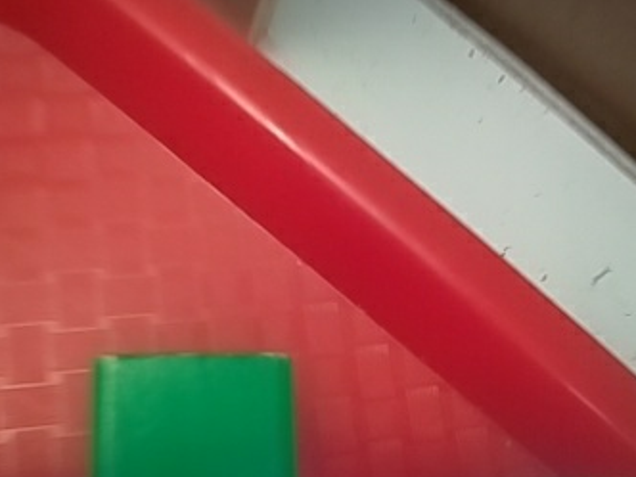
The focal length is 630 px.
depth reading for pixel (583, 267)	14 cm
depth at pixel (343, 54)	14 cm
pixel (466, 106) z-depth	15 cm
pixel (615, 184) camera range	15 cm
viewer distance to pixel (608, 257)	15 cm
